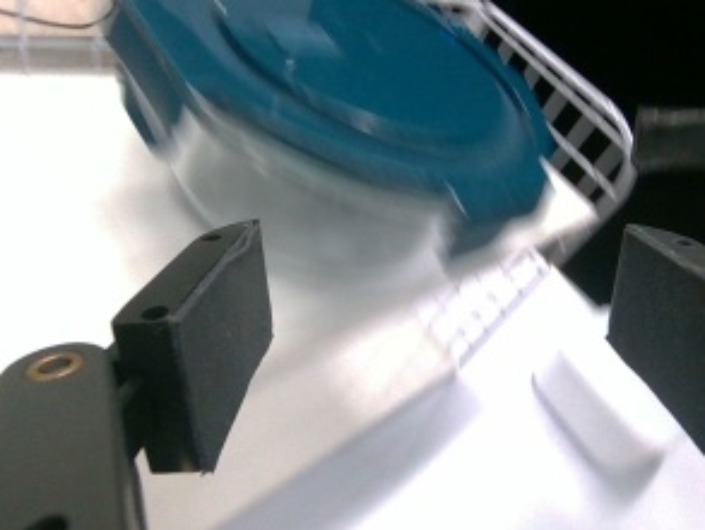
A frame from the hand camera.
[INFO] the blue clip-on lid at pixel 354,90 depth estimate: 15.8 centimeters.
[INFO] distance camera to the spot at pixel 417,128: 15.6 centimeters.
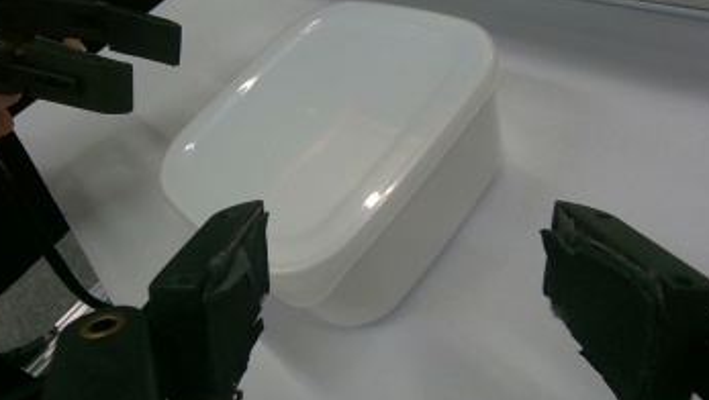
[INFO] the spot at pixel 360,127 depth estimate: 16.1 centimeters.
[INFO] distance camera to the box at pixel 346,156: 15.5 centimeters.
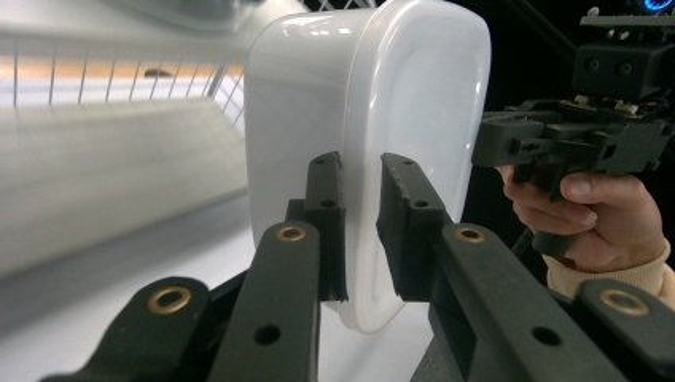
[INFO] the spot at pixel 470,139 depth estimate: 18.7 centimeters.
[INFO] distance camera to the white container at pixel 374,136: 11.6 centimeters.
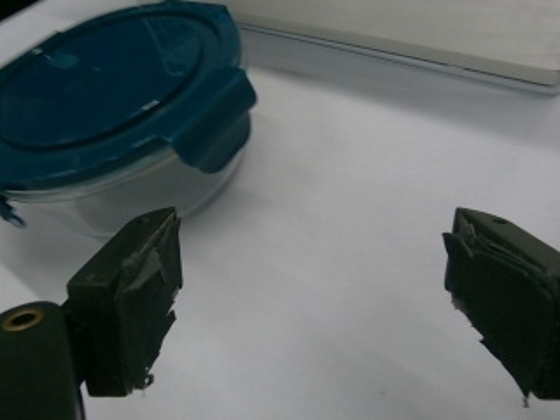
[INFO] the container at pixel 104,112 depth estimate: 16.8 centimeters.
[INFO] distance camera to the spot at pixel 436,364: 14.6 centimeters.
